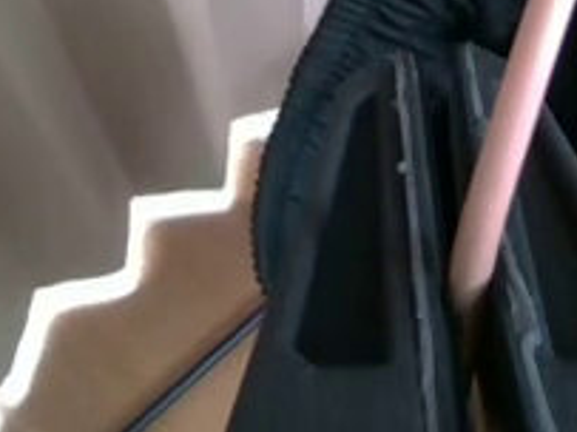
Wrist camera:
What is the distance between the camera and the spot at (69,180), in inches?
roughly 41.6 inches

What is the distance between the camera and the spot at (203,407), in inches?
roughly 47.6 inches

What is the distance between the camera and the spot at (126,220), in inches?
roughly 46.8 inches

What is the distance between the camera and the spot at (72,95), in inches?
roughly 38.2 inches

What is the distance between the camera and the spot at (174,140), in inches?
roughly 44.7 inches

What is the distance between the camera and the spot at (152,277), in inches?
roughly 51.3 inches

